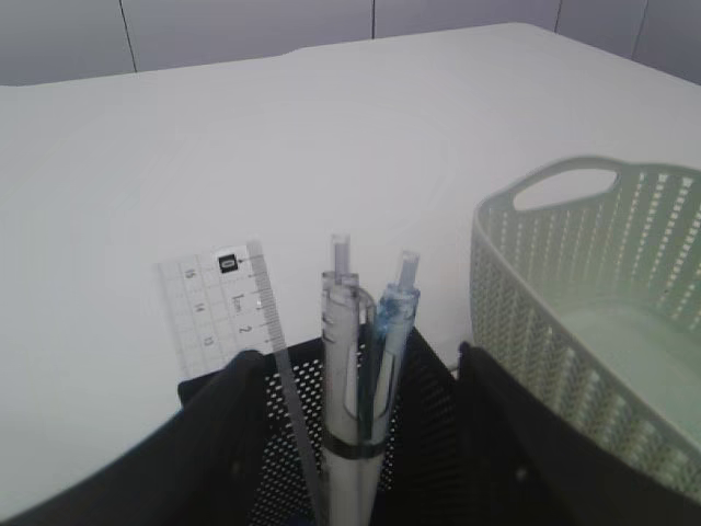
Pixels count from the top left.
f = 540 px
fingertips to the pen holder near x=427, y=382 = 0.05 metres
